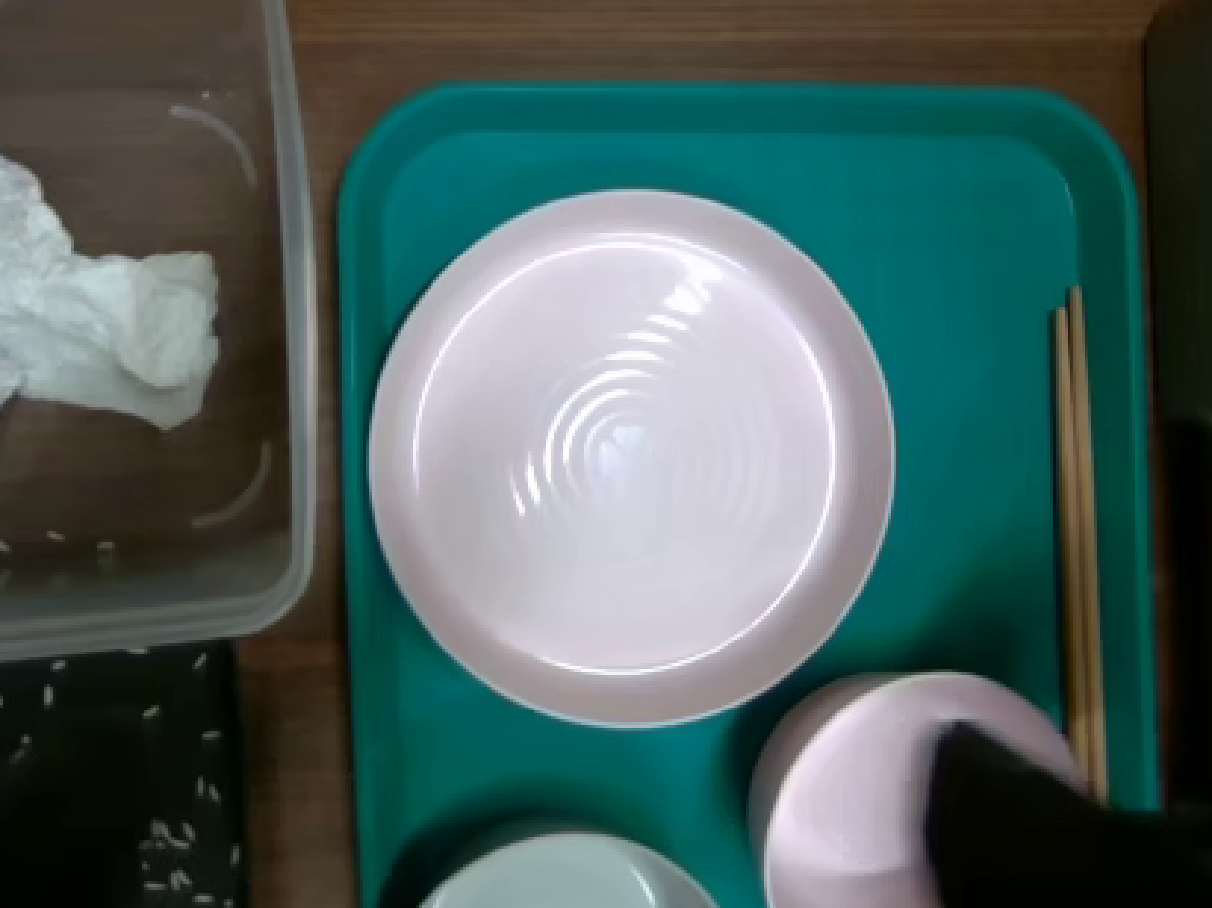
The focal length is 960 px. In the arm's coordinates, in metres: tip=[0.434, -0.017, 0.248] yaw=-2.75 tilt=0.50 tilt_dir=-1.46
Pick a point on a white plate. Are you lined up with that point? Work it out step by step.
White plate: pixel (635, 425)
Where the gripper would land: (428, 535)
Error right in the picture ≈ 0.075 m
Error up in the picture ≈ 0.039 m
Picture right, in the arm's axes = (cos(yaw), sin(yaw)) = (cos(-2.75), sin(-2.75)) = (-0.924, -0.382)
Picture up, in the arm's axes = (-sin(yaw), cos(yaw)) = (0.382, -0.924)
Move = error right × picture right + error up × picture up = 0.075 × (-0.924, -0.382) + 0.039 × (0.382, -0.924) = (-0.054, -0.065) m
New position = tip + move = (0.434, -0.017) + (-0.054, -0.065) = (0.380, -0.082) m
Length of the move = √((-0.054)² + (-0.065)²) = 0.085 m
Lined up (within 0.02 m)? 0.085 ≥ 0.02, so no
